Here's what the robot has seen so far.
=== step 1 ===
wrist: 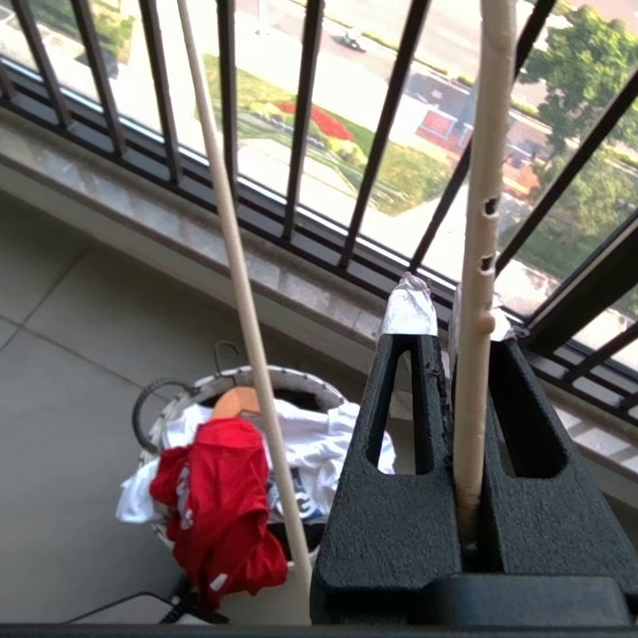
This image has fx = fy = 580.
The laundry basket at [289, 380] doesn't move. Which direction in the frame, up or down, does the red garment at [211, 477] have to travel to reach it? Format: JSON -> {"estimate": "up"}
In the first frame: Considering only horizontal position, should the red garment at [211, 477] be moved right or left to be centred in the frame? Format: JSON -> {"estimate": "right"}
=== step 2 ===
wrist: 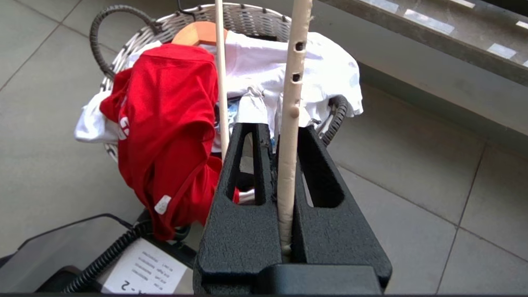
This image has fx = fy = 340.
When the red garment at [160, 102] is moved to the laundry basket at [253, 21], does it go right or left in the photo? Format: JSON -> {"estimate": "right"}
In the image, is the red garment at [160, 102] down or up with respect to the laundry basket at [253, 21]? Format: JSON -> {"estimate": "down"}
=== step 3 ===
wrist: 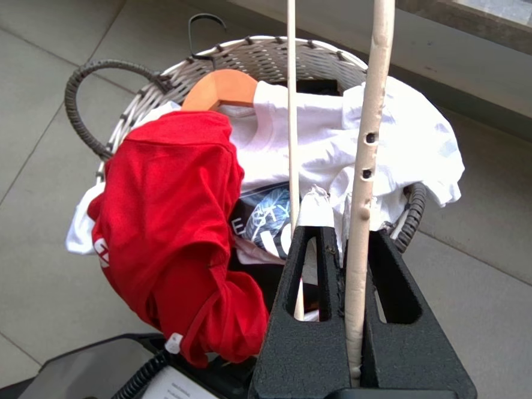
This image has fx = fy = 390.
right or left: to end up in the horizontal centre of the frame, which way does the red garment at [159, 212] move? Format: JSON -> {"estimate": "right"}
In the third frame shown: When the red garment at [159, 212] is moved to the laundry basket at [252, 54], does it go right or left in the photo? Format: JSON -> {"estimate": "right"}
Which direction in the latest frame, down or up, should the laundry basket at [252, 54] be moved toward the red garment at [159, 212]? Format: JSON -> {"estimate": "down"}
